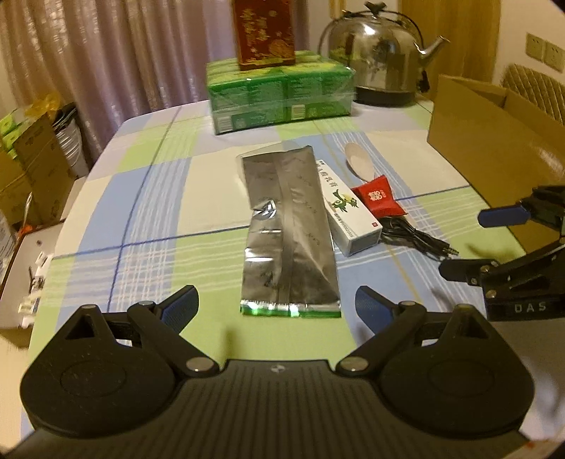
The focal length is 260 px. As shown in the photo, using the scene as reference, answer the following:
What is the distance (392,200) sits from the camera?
26.8 cm

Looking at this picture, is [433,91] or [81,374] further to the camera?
[433,91]

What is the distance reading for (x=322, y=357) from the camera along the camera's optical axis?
0.580 ft

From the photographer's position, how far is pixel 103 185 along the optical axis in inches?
14.05

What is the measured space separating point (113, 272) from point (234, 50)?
133.3cm

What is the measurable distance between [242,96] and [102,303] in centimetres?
35.9

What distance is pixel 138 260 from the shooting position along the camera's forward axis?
252 mm

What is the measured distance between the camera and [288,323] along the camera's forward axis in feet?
0.65

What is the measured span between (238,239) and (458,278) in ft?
0.68

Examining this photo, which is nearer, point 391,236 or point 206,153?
point 391,236

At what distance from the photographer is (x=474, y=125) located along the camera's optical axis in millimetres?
266

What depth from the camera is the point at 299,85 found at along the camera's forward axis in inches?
15.72

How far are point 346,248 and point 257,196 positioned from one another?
9.4 cm

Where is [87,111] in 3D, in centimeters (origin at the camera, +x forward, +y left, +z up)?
(108.7, 106.0, 63.1)

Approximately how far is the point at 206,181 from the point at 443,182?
32.8cm

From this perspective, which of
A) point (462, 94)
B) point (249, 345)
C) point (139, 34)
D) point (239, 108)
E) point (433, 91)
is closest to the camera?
point (249, 345)

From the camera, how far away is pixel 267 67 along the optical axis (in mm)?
419

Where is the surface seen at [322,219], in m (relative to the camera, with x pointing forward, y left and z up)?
(0.233, -0.040, 0.005)

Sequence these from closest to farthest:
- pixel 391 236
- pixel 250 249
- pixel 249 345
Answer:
pixel 249 345
pixel 250 249
pixel 391 236

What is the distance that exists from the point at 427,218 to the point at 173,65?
1.38 meters

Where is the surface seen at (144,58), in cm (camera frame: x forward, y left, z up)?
(100.2, 67.0, 83.6)

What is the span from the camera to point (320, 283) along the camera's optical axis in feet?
0.68

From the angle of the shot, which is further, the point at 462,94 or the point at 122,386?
the point at 462,94
